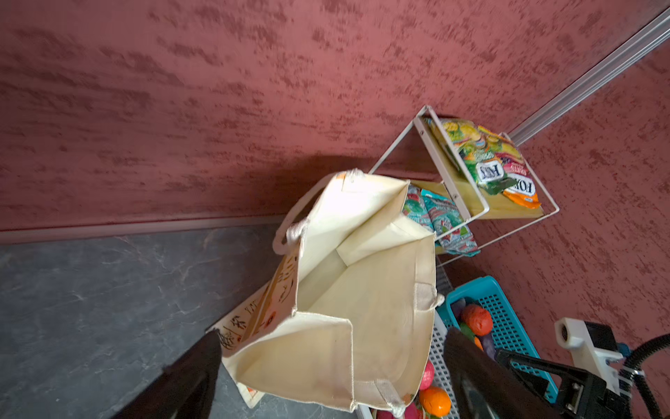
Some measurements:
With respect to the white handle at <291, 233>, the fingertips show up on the right side of the frame.
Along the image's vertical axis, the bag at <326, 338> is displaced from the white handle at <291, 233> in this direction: down.
